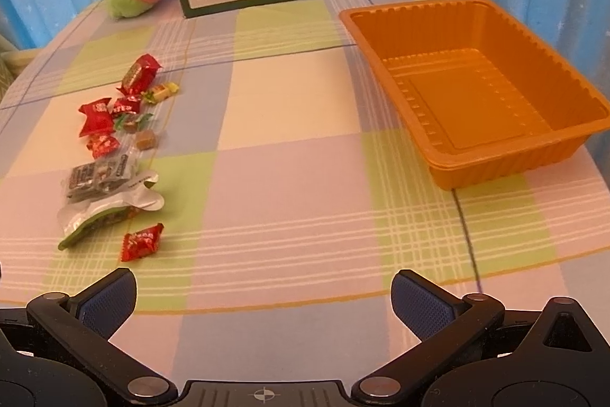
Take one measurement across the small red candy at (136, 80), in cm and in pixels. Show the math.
Actual size ≈ 6.3 cm
Edge pixels: (125, 96), (154, 58)
Apparent size = √((154 - 125)² + (96 - 58)²) = 48 px
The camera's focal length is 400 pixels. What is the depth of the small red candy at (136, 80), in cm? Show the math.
Distance = focal length × actual size / apparent size = 400 × 6.3 / 48 = 52.5 cm
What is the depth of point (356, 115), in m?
0.40
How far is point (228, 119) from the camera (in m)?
0.44
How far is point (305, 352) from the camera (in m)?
0.25
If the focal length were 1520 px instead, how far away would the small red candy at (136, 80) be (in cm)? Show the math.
Distance = focal length × actual size / apparent size = 1520 × 6.3 / 48 = 199.5 cm
